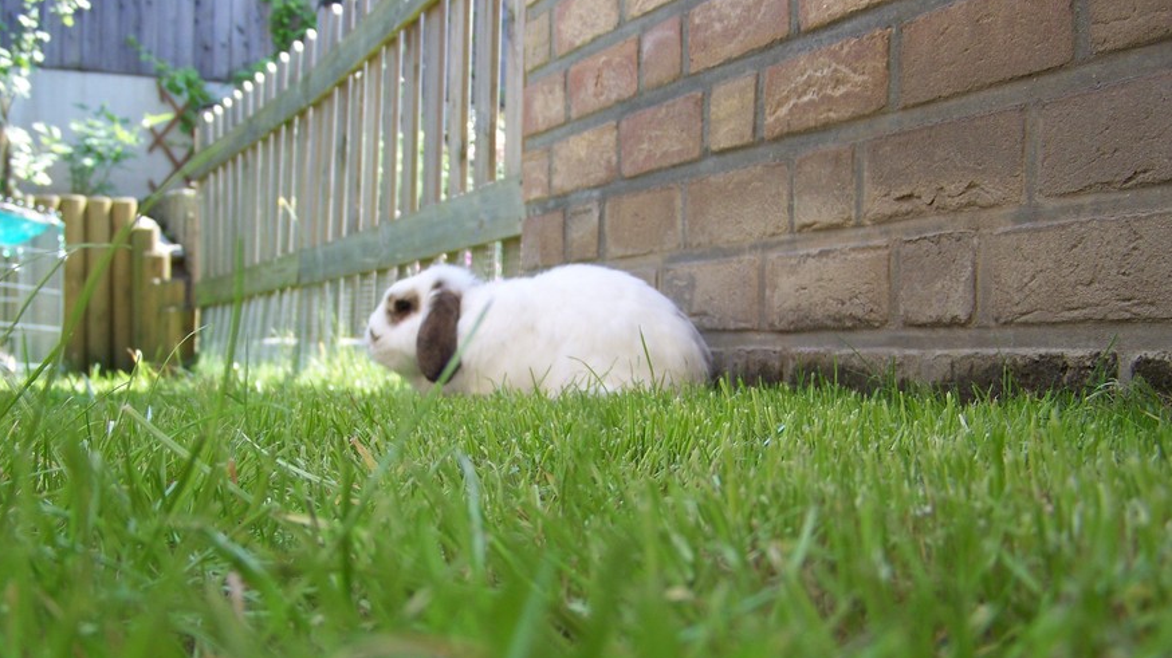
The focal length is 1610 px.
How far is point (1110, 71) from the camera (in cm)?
107.6
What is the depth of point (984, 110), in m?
1.14
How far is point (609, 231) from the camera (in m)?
1.50
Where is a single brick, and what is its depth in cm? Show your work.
Position in the image: (990, 38)
Edge pixels: (903, 75), (1069, 3)
Size in the image = sqrt((1069 - 903)^2 + (75 - 3)^2) = 181 px
Real size: about 12.8 cm
Depth = focal length * real size / size in the image = 1610 * 12.8 / 181 = 113.9 cm
